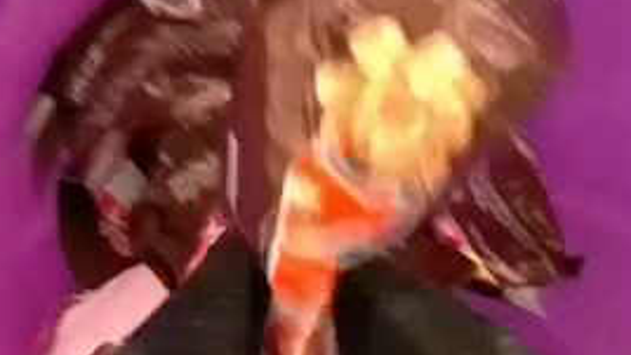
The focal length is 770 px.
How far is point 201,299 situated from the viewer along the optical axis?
0.273 feet

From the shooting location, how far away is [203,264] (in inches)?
3.74

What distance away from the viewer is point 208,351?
2.84 inches

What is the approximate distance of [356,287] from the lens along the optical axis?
0.090 meters

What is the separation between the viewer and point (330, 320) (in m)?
0.097

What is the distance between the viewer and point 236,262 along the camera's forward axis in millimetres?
96

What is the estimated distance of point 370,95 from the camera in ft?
0.271

